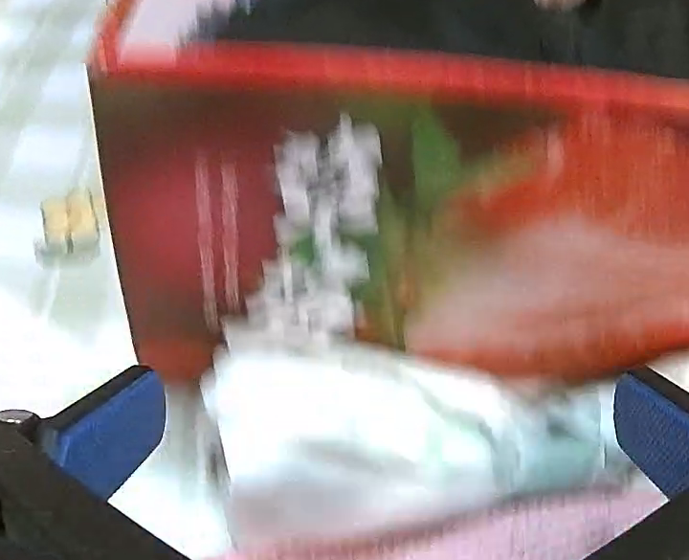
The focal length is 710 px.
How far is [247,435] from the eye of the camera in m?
0.18

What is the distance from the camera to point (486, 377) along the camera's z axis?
25.8 cm

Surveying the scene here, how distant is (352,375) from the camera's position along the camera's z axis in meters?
0.21

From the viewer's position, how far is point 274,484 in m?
0.18

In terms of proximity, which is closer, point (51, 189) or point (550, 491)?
point (550, 491)

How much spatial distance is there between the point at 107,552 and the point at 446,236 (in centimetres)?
15.1

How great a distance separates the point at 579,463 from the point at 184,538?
128 mm

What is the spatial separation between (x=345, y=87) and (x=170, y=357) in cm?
12.1

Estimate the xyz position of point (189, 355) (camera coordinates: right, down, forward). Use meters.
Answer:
(-0.053, 0.026, 0.241)

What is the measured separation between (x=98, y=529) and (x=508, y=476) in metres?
0.16

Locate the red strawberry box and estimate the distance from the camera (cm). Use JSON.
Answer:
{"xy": [497, 219], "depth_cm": 20.1}

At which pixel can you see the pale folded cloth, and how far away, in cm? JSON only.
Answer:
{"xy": [401, 439], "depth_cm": 19.9}

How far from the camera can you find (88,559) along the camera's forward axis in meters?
0.07

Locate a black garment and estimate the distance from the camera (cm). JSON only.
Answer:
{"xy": [544, 28], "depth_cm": 24.0}

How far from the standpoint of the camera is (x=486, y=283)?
0.723 feet

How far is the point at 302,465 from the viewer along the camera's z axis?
17.8 centimetres

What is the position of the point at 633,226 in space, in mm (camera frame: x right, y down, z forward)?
(89, -15, 206)

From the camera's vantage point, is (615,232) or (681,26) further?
(681,26)

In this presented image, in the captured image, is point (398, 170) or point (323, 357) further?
point (323, 357)

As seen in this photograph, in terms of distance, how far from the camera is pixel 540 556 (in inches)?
7.68
